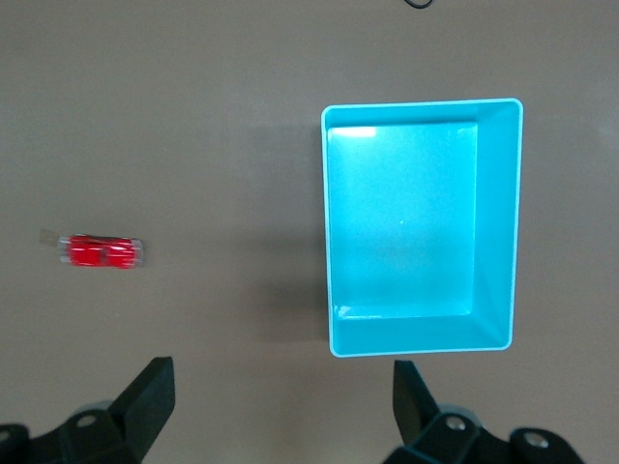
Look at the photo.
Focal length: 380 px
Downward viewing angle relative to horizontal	81 degrees
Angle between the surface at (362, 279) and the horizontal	0 degrees
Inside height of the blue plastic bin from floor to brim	9.8 cm
